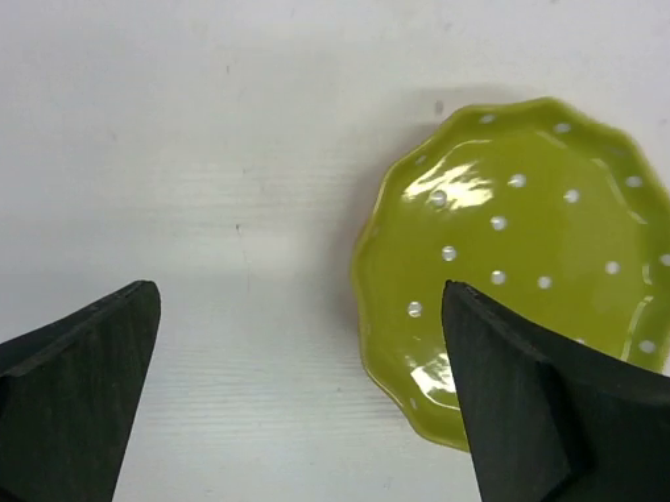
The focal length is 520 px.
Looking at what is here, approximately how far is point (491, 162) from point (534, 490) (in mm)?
212

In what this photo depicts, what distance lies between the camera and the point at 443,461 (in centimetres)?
31.5

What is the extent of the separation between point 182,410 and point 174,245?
96 millimetres

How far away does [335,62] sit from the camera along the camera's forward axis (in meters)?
0.297

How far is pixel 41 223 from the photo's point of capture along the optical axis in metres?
0.286

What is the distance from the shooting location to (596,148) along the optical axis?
0.284m

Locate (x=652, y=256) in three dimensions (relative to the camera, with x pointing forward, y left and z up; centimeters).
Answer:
(29.7, -18.0, -0.3)

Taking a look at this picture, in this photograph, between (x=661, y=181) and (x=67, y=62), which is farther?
(x=661, y=181)

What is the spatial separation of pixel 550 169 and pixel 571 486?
23.6cm

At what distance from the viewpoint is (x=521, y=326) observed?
108mm

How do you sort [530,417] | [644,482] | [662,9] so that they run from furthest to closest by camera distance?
[662,9] > [530,417] > [644,482]

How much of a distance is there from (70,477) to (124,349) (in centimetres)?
3.3

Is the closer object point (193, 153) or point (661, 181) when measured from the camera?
point (193, 153)

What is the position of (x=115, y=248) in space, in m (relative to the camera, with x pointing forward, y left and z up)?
(0.290, 0.126, 0.002)

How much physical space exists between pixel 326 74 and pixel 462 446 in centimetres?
21.9

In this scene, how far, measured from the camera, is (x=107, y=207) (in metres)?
0.289

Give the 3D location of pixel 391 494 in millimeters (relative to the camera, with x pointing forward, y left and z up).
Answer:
(313, -33, -146)

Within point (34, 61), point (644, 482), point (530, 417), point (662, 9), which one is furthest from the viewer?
point (662, 9)

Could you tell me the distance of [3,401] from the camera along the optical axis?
0.076 metres

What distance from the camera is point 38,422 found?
0.284ft

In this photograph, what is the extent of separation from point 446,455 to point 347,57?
0.800ft

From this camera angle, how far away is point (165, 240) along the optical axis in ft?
0.960

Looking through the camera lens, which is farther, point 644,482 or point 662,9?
point 662,9
